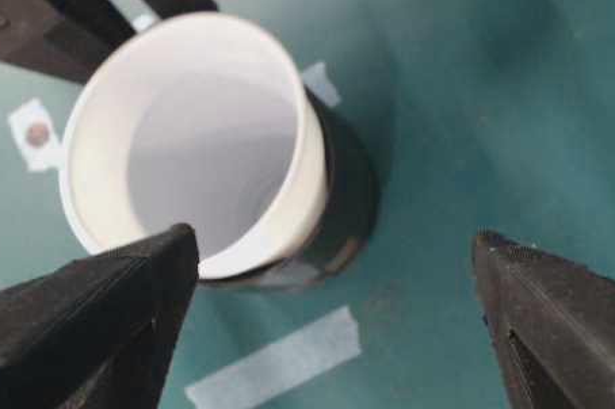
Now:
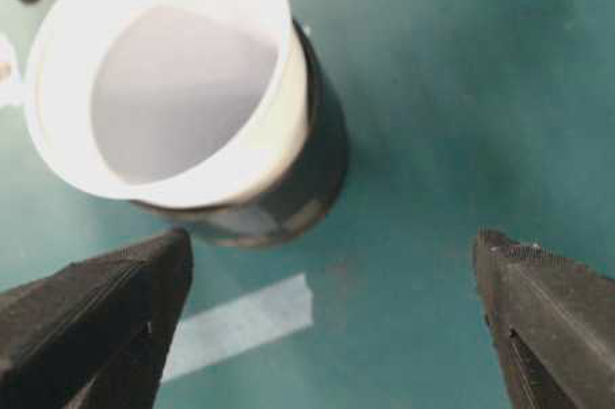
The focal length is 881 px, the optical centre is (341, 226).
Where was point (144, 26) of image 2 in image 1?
[166, 106]
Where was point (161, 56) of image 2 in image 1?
[186, 129]
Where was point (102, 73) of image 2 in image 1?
[133, 157]
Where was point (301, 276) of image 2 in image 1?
[344, 308]
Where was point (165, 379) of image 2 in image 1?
out of view
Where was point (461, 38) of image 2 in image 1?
[471, 60]
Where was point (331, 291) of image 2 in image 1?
[373, 320]
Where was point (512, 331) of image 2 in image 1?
on the gripper
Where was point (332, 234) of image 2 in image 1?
[368, 266]
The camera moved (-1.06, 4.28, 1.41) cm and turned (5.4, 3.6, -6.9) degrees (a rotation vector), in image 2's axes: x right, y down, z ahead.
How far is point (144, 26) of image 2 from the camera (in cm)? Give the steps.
Same point in image 1: (166, 106)
Lens distortion: small
Without the rotation = (166, 106) rotated by (-5.4, -3.6, 6.9) degrees = (121, 165)
Disparity in y = 165 - 26 = 139 px
Pixels from centre = 165 - 226 = -61 px
Depth = (focal length × move down - pixels from centre × move ahead) / disparity = (881 × 4.28 - (-61) × 1.41) / 139 = (3770.68 - (-86.01)) / 139 = 3856.69 / 139 = 27.7 cm
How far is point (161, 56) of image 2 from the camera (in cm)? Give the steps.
Same point in image 1: (186, 129)
Lens distortion: small
Without the rotation = (186, 129) rotated by (-5.4, -3.6, 6.9) degrees = (138, 190)
Disparity in y = 190 - 56 = 134 px
Pixels from centre = 190 - 226 = -36 px
Depth = (focal length × move down - pixels from centre × move ahead) / disparity = (881 × 4.28 - (-36) × 1.41) / 134 = (3770.68 - (-50.76)) / 134 = 3821.44 / 134 = 28.5 cm
